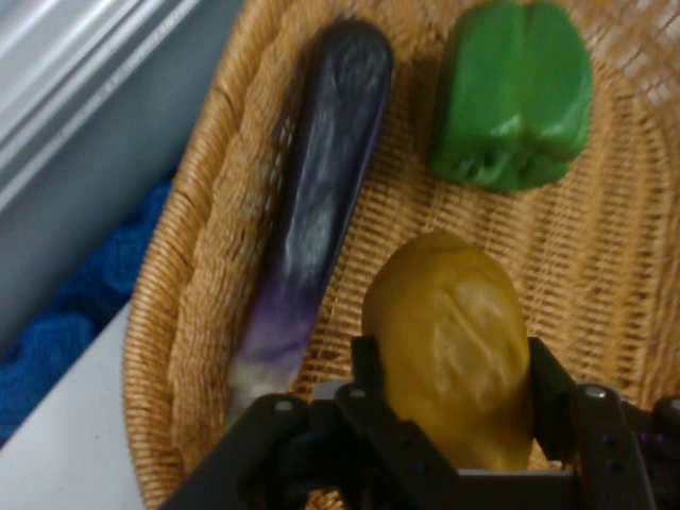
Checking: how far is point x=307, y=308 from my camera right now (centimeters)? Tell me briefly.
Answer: Measured from the camera, point x=307, y=308 is 27.7 centimetres away.
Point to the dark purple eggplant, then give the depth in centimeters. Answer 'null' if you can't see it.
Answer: x=319, y=202, 28.2 centimetres
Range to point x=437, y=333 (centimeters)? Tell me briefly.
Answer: Looking through the camera, point x=437, y=333 is about 16.4 centimetres away.
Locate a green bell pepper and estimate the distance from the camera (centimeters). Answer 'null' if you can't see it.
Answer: x=515, y=96, 27.7 centimetres
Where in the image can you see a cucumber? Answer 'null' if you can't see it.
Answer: null
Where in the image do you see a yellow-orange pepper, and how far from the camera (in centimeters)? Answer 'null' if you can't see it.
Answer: x=456, y=345, 16.3 centimetres
